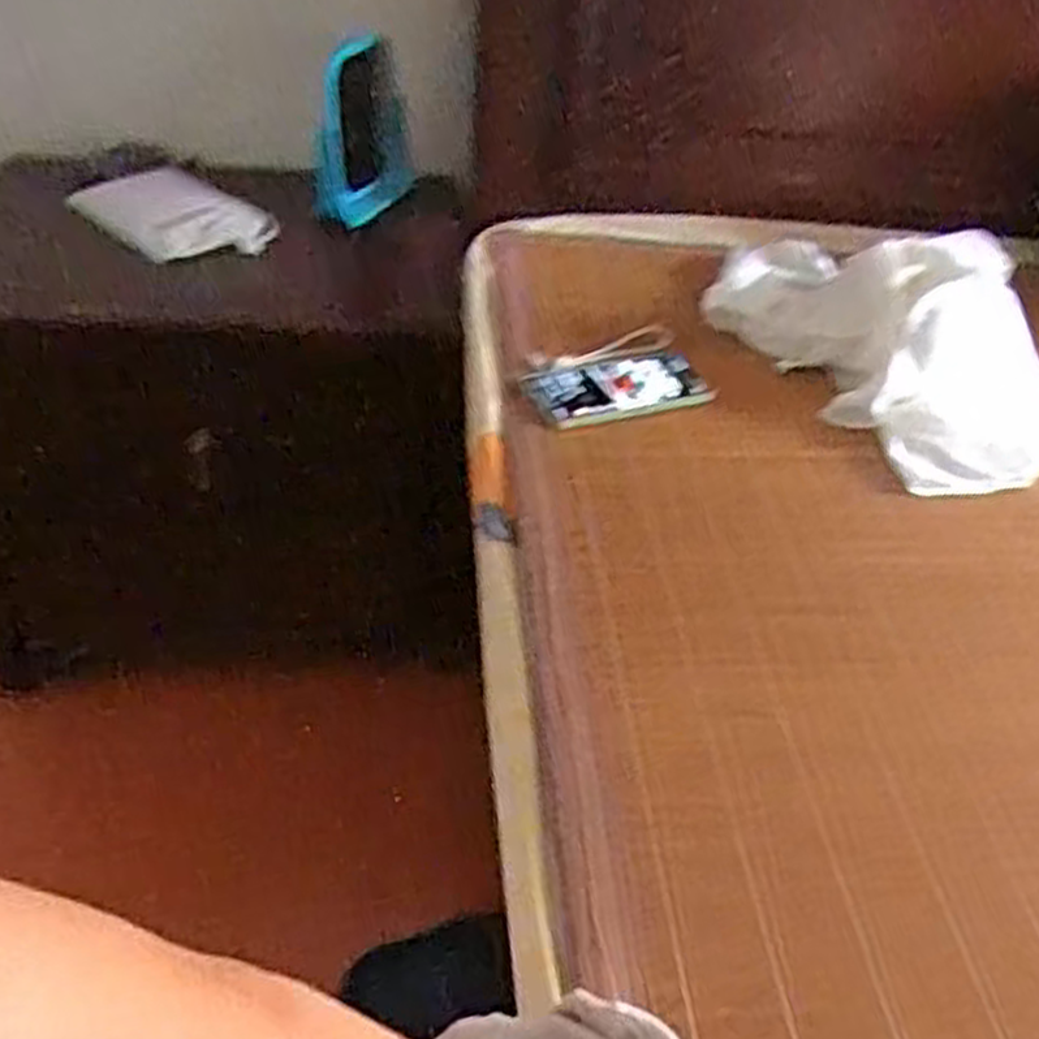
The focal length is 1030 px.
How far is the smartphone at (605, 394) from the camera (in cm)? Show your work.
Opposite edges: (531, 403), (697, 373)
Real size parallel to the image plane ≈ 15.4 cm
Size in the image = √((697 − 531)² + (403 − 373)²) = 169 px
Depth = focal length × real size / size in the image = 1030 × 15.4 / 169 = 93.9 cm
